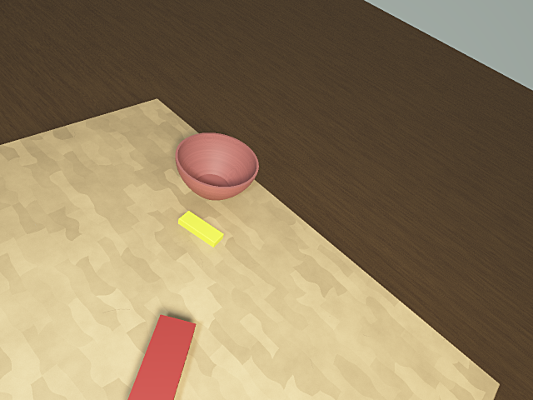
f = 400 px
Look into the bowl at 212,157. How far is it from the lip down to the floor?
about 72 millimetres
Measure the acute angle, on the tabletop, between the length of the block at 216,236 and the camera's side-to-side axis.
about 32°
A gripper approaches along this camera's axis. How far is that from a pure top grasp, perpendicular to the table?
about 47°
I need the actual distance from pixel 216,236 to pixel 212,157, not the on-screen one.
about 190 millimetres
